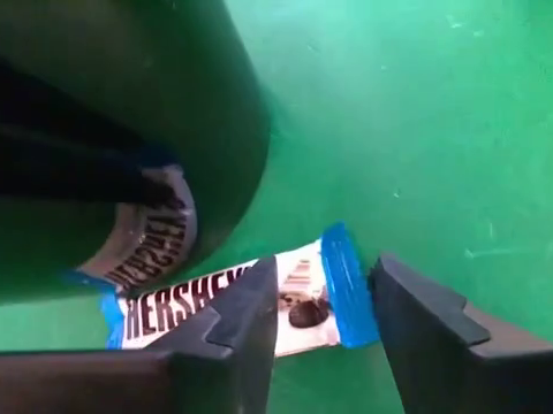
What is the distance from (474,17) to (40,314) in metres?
0.181

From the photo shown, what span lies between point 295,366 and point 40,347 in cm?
9.6

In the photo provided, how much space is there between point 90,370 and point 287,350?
0.261ft

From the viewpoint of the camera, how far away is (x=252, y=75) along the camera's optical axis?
0.396ft

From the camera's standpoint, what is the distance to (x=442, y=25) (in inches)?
4.56

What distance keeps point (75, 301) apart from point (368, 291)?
0.343 feet

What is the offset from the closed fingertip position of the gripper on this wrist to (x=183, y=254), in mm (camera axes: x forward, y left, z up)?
(6, 44, 4)

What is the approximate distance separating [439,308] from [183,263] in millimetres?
78

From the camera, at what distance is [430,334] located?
2.70 inches

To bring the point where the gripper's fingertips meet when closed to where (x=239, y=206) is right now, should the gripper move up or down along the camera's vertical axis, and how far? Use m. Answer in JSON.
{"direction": "up", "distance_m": 0.019}

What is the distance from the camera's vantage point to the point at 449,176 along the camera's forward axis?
0.104 metres

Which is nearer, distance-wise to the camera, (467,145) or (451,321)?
(451,321)

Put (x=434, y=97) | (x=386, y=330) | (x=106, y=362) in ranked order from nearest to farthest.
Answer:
(x=106, y=362), (x=386, y=330), (x=434, y=97)

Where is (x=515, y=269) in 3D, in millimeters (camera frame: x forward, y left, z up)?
(93, -62, -16)

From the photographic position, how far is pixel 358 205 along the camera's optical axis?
0.364 feet

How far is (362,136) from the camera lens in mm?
116

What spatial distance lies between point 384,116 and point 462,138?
0.024 meters

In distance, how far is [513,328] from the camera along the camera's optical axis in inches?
2.42

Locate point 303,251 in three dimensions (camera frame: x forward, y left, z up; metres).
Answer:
(0.112, -0.008, -0.013)

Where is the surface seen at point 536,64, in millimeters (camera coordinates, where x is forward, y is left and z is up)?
(103, -75, 41)

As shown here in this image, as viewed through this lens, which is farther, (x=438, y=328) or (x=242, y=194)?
(x=242, y=194)

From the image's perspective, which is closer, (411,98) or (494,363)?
(494,363)

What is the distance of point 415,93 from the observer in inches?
4.47

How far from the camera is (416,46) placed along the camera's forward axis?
0.384 feet

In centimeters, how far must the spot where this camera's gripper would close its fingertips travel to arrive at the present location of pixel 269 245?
2.1

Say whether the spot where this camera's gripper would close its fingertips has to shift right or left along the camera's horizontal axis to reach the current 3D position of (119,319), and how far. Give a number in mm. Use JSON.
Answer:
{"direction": "left", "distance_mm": 68}

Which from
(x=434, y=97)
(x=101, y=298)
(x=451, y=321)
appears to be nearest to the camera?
(x=451, y=321)
